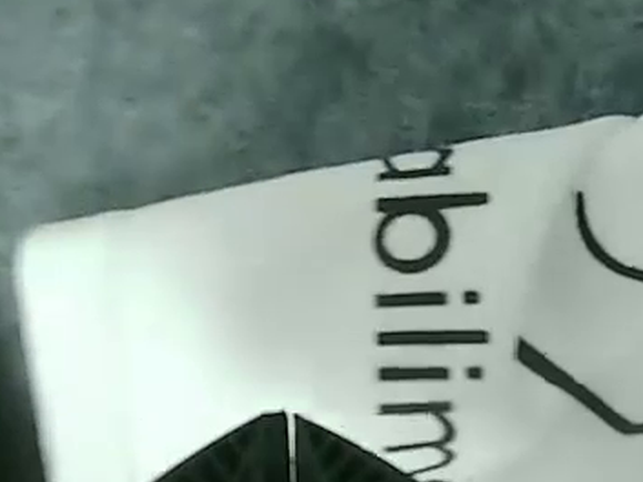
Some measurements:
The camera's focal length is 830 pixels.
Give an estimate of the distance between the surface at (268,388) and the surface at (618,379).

0.07 m

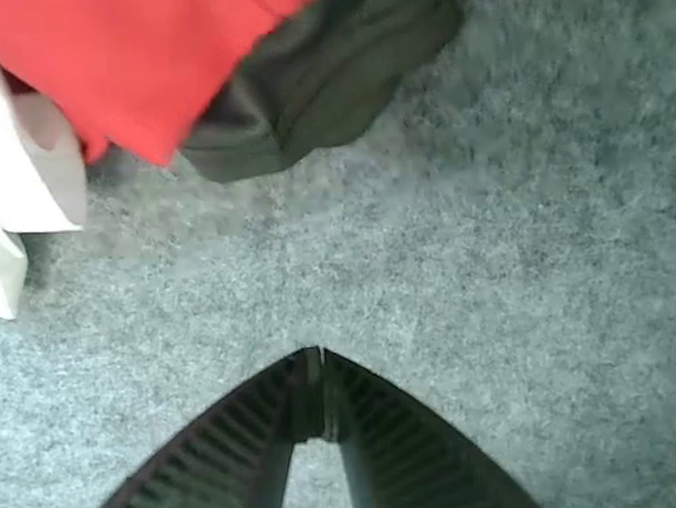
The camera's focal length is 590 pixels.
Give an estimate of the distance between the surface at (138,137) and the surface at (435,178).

0.08 m

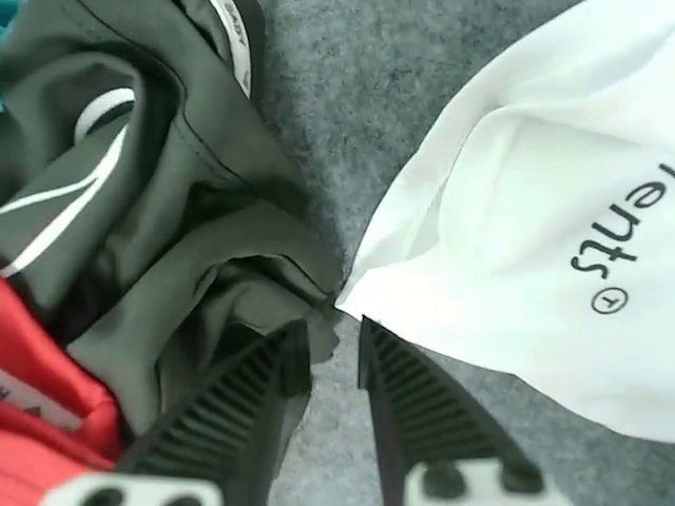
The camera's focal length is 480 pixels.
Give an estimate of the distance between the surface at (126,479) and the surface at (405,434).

0.05 m

